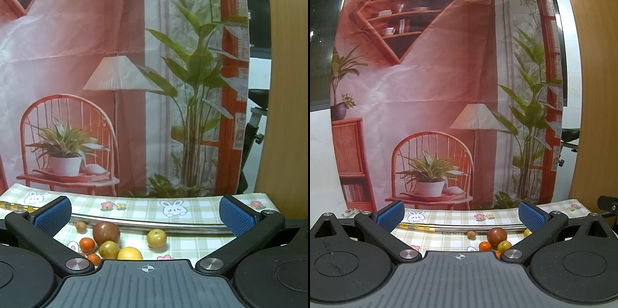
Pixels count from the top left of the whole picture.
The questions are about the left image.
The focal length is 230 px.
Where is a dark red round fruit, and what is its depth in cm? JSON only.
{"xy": [106, 232], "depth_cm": 48.7}
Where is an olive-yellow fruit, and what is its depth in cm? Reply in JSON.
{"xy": [109, 249], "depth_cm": 44.9}
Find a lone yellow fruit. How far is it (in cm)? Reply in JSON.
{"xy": [156, 238], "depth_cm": 48.8}
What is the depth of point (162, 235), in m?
0.49
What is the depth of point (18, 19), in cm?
68.4
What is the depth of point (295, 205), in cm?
58.2
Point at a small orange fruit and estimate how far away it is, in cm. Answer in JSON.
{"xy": [88, 245], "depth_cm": 47.6}
